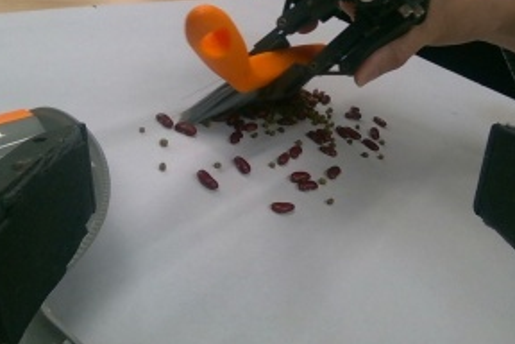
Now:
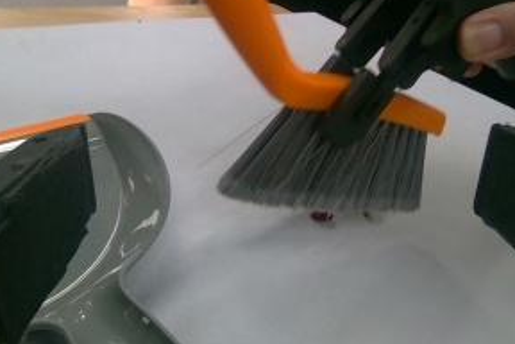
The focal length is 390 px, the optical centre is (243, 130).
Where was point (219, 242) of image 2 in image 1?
[166, 239]
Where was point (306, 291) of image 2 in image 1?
[258, 285]
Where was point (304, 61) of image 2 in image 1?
hidden
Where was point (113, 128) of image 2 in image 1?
[53, 122]
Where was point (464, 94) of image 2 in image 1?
[432, 72]
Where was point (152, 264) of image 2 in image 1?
[91, 267]
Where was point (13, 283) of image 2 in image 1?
on the gripper
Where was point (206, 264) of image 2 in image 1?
[151, 263]
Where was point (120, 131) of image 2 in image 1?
[60, 125]
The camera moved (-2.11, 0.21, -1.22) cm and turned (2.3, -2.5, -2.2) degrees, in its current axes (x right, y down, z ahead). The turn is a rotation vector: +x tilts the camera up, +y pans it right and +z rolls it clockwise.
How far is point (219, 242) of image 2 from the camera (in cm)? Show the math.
In image 1: (166, 239)
Lens distortion: small
Without the rotation = (166, 239) rotated by (-2.3, 2.5, 2.2) degrees = (178, 252)
Disparity in x = 178 - 219 = -41 px
Pixels from centre = 178 - 243 = -65 px
Depth = (focal length * move right - pixels from centre * move ahead) / disparity = (390 * (-2.11) - (-65) * (-1.22)) / (-41) = (-822.9 - 79.3) / (-41) = -902.2 / (-41) = 22.0 cm
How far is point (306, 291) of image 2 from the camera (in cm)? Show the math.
In image 1: (258, 285)
Lens distortion: small
Without the rotation = (258, 285) rotated by (-2.3, 2.5, 2.2) degrees = (269, 305)
Disparity in x = 269 - 306 = -37 px
Pixels from centre = 269 - 243 = 26 px
Depth = (focal length * move right - pixels from centre * move ahead) / disparity = (390 * (-2.11) - 26 * (-1.22)) / (-37) = (-822.9 - (-31.72)) / (-37) = -791.18 / (-37) = 21.4 cm
